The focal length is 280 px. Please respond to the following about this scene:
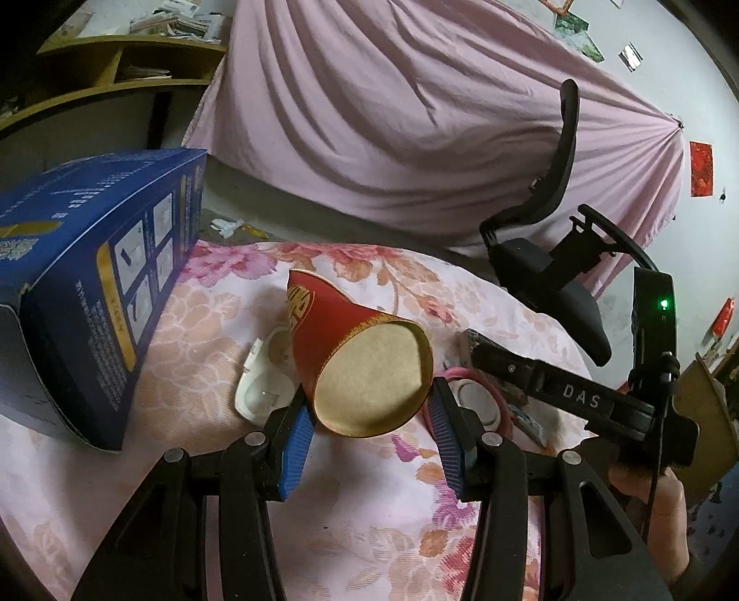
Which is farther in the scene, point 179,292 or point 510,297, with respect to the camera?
point 510,297

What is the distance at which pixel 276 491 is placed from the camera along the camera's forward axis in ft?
0.199

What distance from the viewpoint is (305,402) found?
0.100m

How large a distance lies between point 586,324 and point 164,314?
2.386 feet

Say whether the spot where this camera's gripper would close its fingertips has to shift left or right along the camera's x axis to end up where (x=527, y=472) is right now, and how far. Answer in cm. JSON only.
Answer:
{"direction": "right", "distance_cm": 4.1}

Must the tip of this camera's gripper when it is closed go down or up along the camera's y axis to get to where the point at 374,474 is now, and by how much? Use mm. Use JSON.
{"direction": "down", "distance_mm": 42}

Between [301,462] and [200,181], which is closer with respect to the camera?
[301,462]

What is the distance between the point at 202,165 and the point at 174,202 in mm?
61

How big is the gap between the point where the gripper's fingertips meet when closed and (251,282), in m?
0.108

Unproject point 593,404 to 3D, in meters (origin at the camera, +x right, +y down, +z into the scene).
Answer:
(0.111, 0.046, 0.103)

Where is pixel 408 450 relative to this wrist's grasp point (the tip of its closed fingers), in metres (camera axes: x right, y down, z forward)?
(0.019, 0.036, 0.002)

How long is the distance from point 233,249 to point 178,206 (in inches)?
3.60

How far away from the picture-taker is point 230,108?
69.6 centimetres

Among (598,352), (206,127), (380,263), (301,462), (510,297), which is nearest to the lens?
(301,462)

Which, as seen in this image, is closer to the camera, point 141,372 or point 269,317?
point 141,372

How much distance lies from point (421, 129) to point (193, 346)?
3.021ft

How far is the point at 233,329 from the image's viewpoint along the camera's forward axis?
0.142 metres

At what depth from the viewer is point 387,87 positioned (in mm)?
686

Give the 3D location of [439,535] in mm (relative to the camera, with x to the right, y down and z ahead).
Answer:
(33, 108, 104)

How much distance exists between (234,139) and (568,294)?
1.134m

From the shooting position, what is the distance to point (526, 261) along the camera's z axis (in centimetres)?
60.4

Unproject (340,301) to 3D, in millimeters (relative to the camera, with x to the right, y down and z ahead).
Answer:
(-13, -5, 122)

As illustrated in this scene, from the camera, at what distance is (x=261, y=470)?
0.065m

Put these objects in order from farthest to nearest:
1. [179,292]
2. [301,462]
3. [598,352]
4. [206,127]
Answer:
[206,127], [598,352], [179,292], [301,462]

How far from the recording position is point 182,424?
3.73 inches

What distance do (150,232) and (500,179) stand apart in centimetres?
102.1

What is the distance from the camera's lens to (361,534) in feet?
0.313
